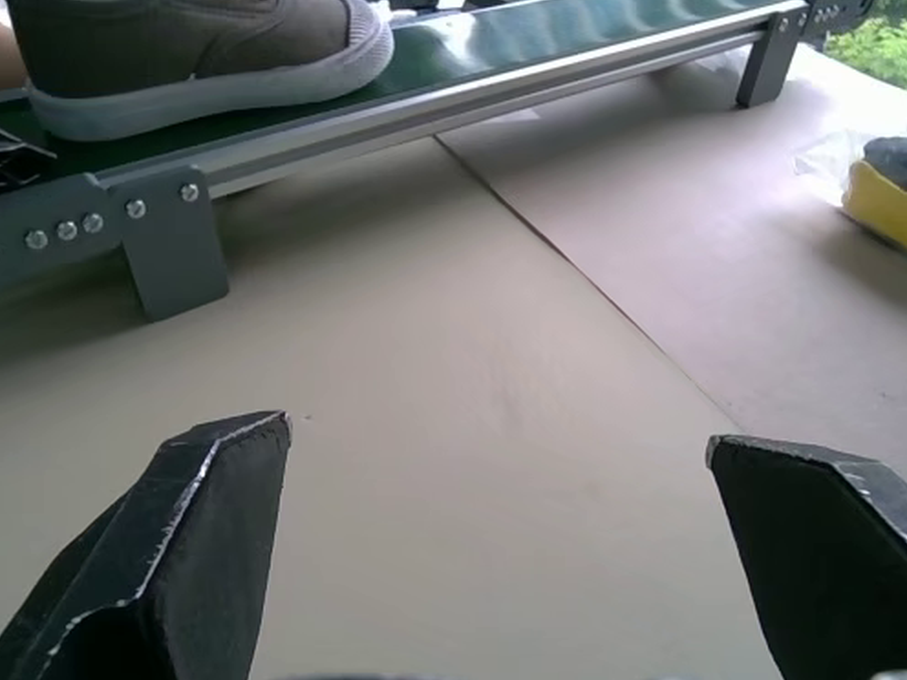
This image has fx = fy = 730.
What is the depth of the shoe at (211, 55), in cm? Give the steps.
True size ≈ 15.6 cm
Edge pixels: (22, 55), (392, 55)
Size in pixels = 392 − 22 = 370 px
Distance from the camera = focal length × true size / size in pixels = 730 × 15.6 / 370 = 30.8 cm
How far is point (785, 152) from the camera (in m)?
0.467
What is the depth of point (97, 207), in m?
0.270
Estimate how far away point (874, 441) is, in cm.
28.8
